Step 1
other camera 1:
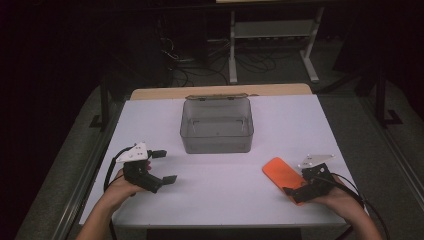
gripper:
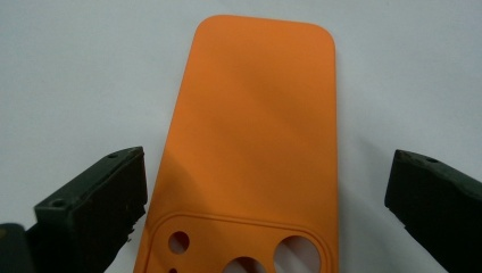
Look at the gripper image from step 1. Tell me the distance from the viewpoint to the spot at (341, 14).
~5.8 inches

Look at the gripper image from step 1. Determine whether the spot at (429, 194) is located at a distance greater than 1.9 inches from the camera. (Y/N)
Y

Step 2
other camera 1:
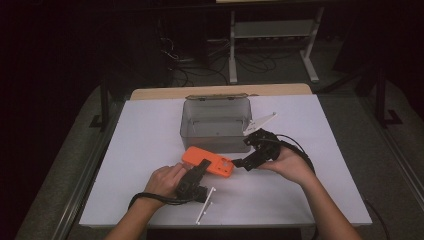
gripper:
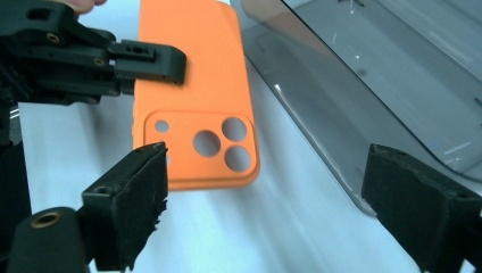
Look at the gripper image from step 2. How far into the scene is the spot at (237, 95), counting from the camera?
~6.4 inches

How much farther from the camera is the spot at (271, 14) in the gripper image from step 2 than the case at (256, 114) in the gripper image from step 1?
6.4 inches

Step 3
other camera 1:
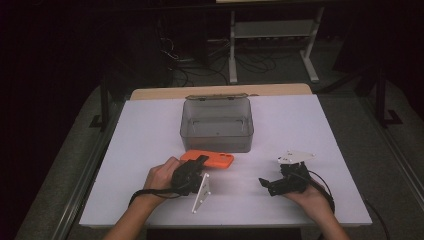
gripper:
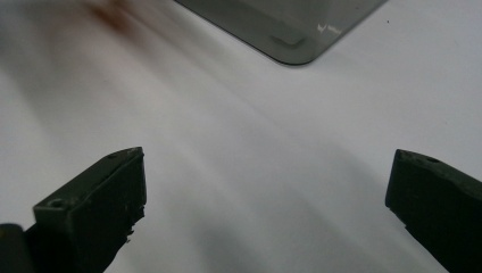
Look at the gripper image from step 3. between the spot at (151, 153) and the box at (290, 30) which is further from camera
The box at (290, 30)

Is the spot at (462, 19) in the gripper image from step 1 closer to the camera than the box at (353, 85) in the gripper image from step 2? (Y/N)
Y

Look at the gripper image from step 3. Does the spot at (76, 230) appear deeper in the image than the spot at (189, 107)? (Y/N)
N

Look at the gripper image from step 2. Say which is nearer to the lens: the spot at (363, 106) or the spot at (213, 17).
The spot at (213, 17)

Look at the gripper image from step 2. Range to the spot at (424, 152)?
~7.5 inches

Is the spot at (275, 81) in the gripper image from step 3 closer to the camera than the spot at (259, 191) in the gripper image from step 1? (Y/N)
N

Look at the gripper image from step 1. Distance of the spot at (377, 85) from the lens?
~5.1 inches

